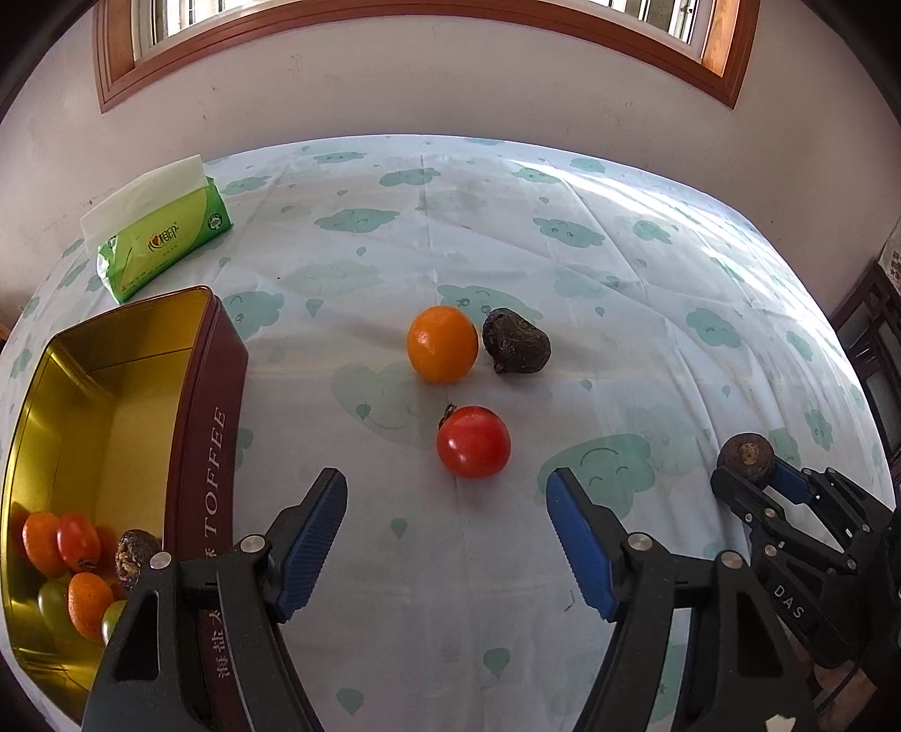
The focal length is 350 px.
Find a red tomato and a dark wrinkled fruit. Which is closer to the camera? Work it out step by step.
Red tomato: pixel (473, 442), depth ≈ 13.7 cm
Dark wrinkled fruit: pixel (517, 342), depth ≈ 16.7 cm
Compare the depths: 13.7 < 16.7
Closer to the camera: red tomato
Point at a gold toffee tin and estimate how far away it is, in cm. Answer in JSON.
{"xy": [204, 394], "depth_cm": 12.4}
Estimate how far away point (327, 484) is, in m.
0.10
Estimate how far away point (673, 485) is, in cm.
15.5
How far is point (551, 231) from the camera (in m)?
0.28
